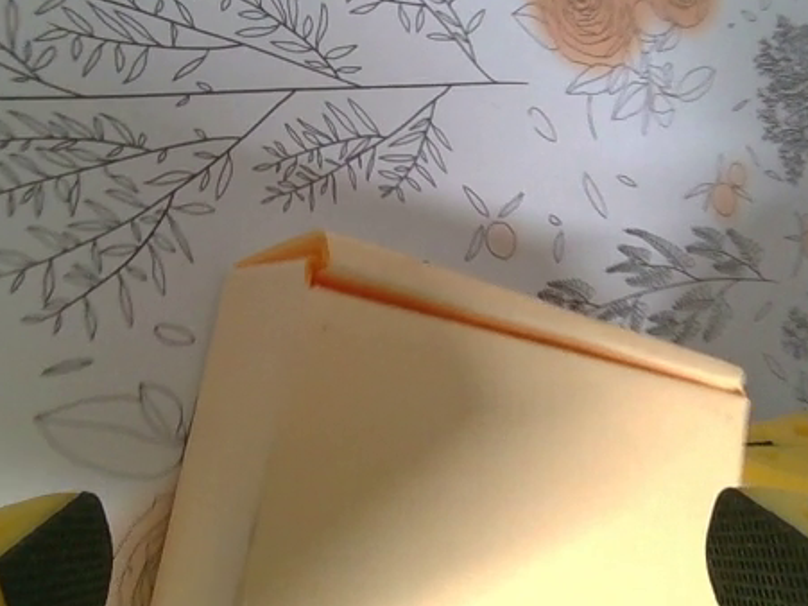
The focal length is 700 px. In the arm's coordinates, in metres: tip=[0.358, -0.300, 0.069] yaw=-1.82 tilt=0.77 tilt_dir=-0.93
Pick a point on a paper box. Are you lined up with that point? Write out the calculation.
Paper box: at (452, 481)
Spot straight below the gripper: (371, 509)
Error right in the image ~ 0.015 m
Error up in the image ~ 0.004 m
Image right, in the arm's axes = (cos(yaw), sin(yaw)) = (cos(-1.82), sin(-1.82)) = (-0.247, -0.969)
Image up, in the arm's axes = (-sin(yaw), cos(yaw)) = (0.969, -0.247)
Move = error right * image right + error up * image up = 0.015 * (-0.247, -0.969) + 0.004 * (0.969, -0.247) = (0.000, -0.016) m
Target = tip + move = (0.358, -0.300) + (0.000, -0.016) = (0.358, -0.316) m
Length of the move = sqrt(0.000**2 + (-0.016)**2) = 0.016 m
Lined up (within 0.02 m)? 0.016 < 0.02, so yes
